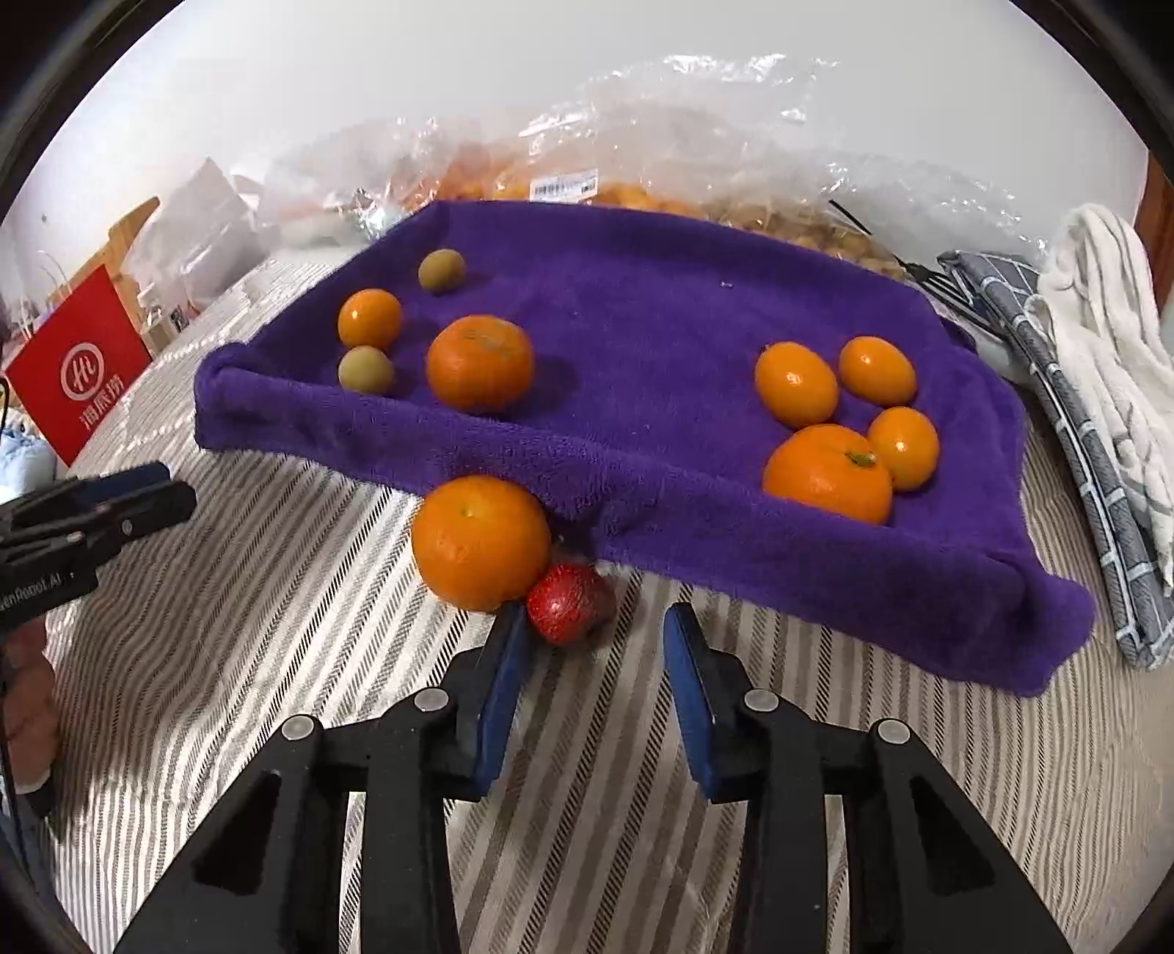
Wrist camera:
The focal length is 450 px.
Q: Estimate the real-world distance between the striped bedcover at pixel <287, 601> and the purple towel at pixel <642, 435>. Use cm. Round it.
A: 14 centimeters
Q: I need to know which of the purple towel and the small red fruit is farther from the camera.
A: the purple towel
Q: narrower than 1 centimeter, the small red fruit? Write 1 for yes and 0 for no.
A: 0
